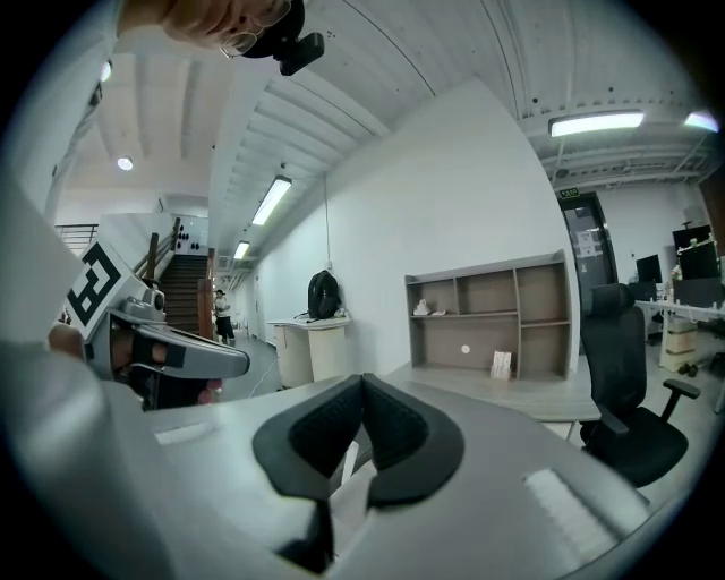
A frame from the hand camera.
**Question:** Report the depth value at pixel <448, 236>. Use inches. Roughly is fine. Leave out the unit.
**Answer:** 40

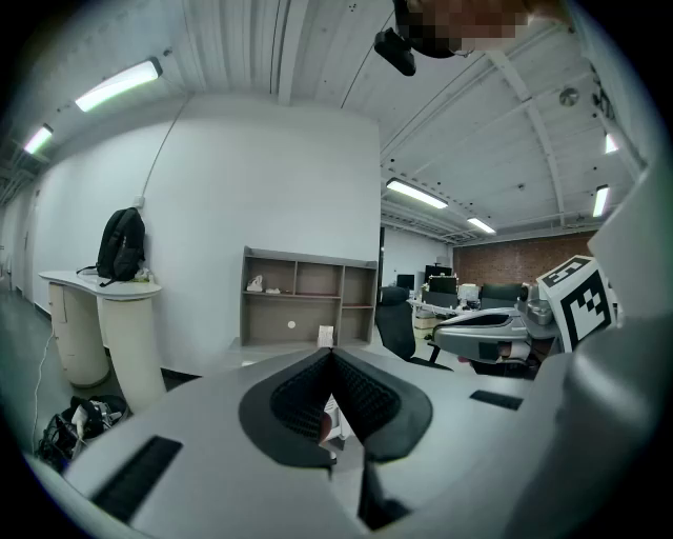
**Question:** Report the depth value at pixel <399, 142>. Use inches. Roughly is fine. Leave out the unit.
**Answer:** 65

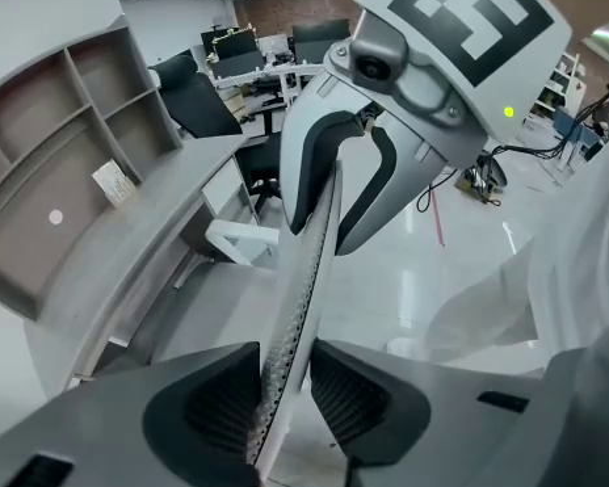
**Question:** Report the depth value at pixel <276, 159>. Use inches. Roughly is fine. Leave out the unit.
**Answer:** 40

